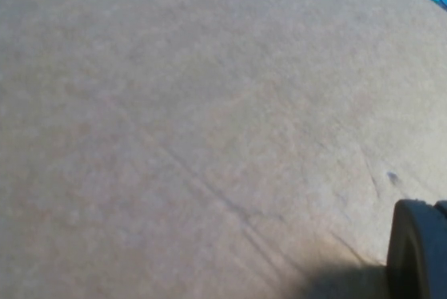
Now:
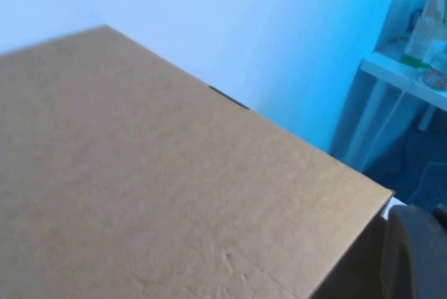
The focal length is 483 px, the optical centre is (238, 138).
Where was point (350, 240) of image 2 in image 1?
out of view
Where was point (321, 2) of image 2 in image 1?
out of view
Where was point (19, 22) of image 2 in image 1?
out of view
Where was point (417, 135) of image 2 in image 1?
hidden
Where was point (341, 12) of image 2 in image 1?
out of view
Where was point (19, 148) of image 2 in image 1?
out of view
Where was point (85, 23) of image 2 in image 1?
out of view
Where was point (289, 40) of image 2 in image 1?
out of view
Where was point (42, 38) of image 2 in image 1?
out of view
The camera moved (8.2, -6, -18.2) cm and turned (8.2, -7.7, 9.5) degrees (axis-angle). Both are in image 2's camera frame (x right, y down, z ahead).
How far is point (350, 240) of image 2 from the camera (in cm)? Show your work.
Match in image 1: out of view, so can't triangulate
Estimated depth ≈ 37.1 cm
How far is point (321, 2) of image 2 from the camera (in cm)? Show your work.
Match in image 1: out of view, so can't triangulate
Estimated depth ≈ 96.3 cm
